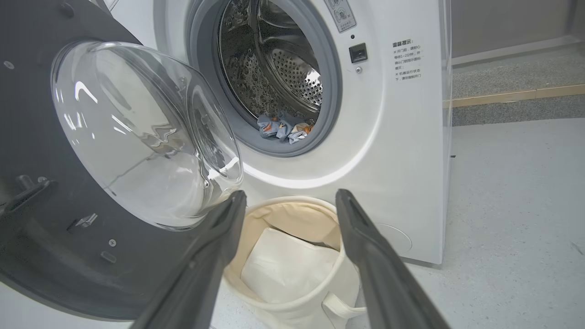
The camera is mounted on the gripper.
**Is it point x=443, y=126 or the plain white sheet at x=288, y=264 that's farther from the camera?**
the plain white sheet at x=288, y=264

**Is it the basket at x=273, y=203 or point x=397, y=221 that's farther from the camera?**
the basket at x=273, y=203

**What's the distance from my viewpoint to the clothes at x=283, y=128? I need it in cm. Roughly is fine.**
~55 cm

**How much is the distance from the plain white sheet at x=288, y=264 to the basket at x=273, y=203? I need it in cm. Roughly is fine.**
~15 cm

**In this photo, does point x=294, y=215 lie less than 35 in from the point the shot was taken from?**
yes

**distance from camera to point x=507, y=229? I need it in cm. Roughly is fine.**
~50 cm

